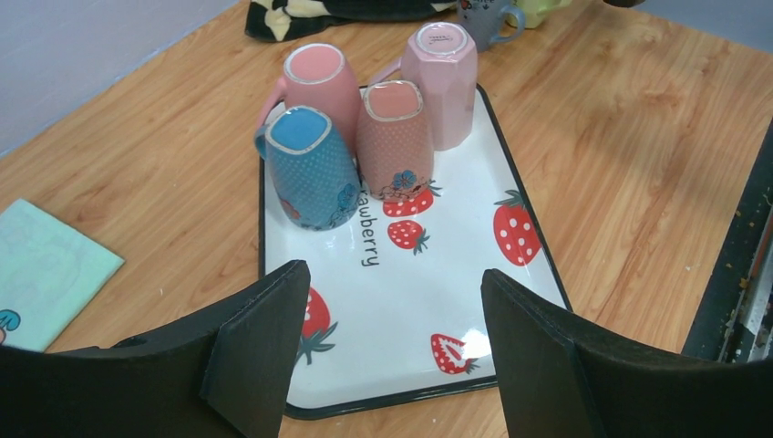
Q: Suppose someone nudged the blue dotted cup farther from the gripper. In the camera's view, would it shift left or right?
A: Left.
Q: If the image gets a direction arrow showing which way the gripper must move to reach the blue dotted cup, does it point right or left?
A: Left.
